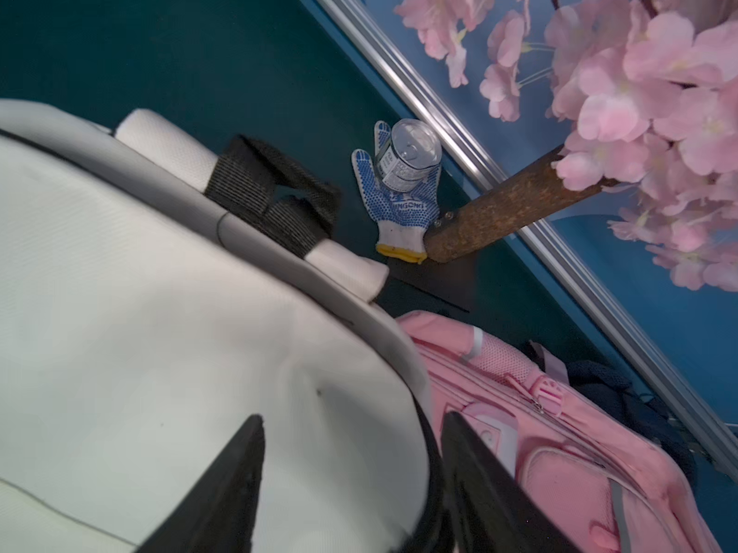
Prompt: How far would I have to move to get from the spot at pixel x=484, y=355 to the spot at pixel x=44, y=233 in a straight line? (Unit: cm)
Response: Best guess: 38.1 centimeters.

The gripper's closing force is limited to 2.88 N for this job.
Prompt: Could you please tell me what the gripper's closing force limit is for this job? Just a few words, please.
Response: 2.88 N

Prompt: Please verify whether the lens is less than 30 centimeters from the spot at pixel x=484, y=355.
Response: No.

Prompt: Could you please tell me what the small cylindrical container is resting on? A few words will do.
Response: A blue and white glove

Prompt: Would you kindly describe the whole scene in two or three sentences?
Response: A large white bag with a black-wrapped handle fills the left side of the view, with a pink bag beside it at the lower right. Beyond them, a small cylindrical container sits on a blue and white work glove on a dark green surface, near a brown trunk with pink blossoms. A silvery metal rail runs diagonally along a blue area, and dark gripper fingers show at the bottom edge.

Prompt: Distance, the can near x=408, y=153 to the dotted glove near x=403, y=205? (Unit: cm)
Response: Somewhere around 6.8 centimeters.

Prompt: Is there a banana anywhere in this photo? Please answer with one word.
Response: No

